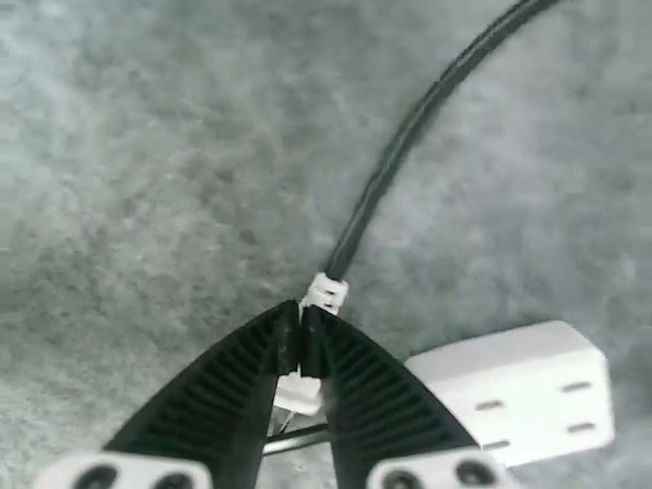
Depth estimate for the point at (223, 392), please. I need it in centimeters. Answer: 9.3
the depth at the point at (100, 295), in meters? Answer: 0.128
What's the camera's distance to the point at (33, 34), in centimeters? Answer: 10.5
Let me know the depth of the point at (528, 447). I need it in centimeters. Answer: 12.1
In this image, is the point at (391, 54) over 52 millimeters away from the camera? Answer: Yes
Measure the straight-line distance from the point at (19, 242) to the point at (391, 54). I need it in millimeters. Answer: 108
